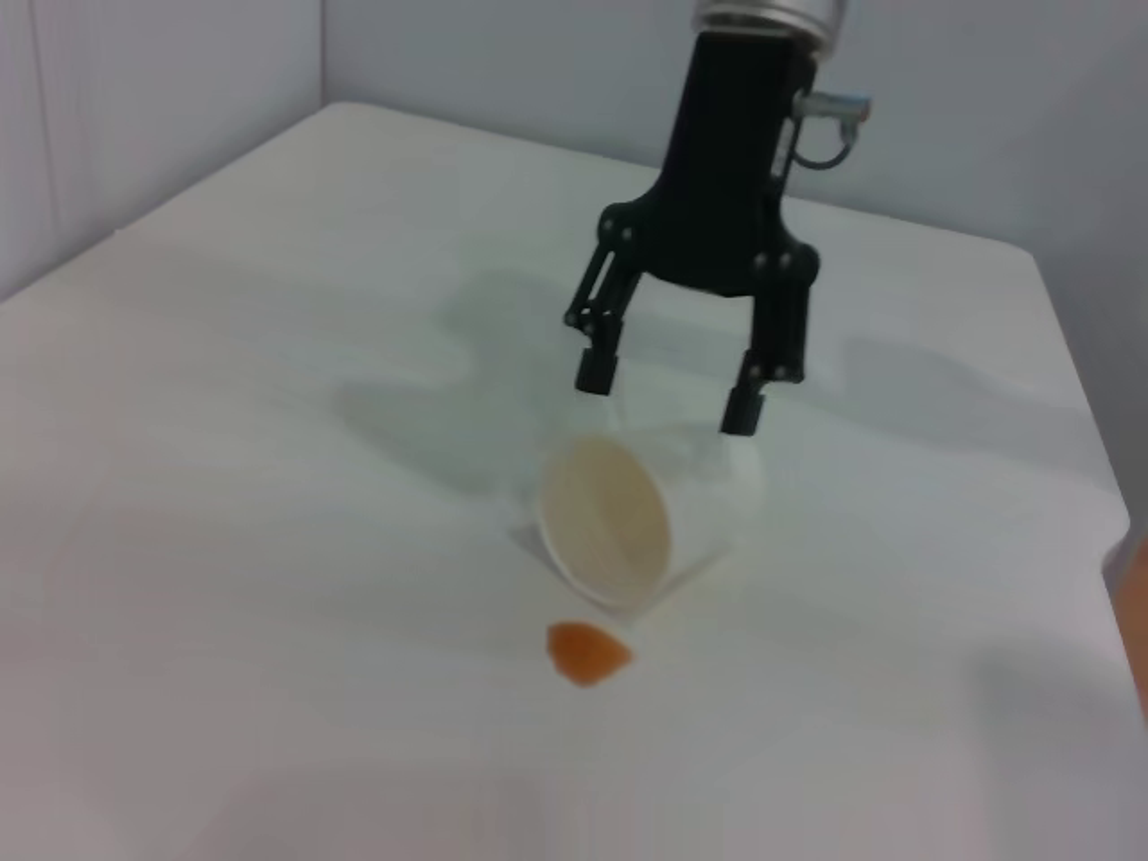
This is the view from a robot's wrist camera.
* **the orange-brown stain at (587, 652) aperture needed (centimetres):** 3.2
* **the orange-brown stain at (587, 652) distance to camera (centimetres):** 42.0
